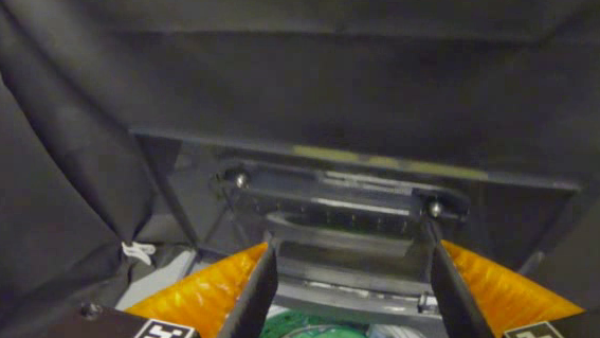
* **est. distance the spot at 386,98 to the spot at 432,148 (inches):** 6.0
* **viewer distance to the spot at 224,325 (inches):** 3.7
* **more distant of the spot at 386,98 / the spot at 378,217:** spot at 386,98
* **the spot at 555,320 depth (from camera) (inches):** 2.6
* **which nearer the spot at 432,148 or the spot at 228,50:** spot at 228,50
